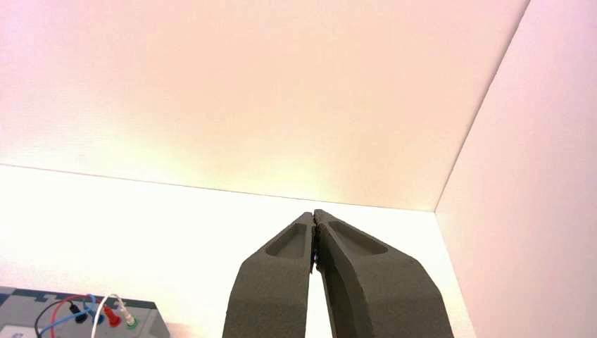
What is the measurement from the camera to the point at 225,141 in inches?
24.42

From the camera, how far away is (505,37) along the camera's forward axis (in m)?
0.476

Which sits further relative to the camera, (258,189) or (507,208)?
(258,189)

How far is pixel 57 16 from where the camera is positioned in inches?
20.04

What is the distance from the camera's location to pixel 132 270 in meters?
0.520

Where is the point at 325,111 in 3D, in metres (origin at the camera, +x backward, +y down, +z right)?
(-0.566, -0.105, 0.054)

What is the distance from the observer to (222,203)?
2.196 feet

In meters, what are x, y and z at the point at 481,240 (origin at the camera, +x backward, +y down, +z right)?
(-0.515, 0.127, 0.319)

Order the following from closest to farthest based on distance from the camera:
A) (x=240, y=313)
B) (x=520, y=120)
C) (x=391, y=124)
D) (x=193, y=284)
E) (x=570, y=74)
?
(x=240, y=313)
(x=570, y=74)
(x=520, y=120)
(x=193, y=284)
(x=391, y=124)

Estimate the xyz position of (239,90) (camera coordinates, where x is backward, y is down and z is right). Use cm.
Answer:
(-55.4, -14.2, -10.7)

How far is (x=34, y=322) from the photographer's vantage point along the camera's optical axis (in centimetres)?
38.7

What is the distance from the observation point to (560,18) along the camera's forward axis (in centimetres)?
39.3

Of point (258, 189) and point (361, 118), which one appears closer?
point (361, 118)

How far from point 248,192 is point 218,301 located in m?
0.265

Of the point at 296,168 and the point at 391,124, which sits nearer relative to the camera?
the point at 391,124

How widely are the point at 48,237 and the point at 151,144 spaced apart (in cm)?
25.7

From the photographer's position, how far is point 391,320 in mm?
69

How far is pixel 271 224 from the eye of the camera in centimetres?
62.5

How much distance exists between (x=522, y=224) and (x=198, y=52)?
0.578 metres

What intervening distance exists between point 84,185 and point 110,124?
17.7cm

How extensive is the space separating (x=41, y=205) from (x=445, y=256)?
33.63 inches

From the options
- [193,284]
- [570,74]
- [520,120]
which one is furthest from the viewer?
[193,284]

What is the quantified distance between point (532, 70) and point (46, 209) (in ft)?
3.035
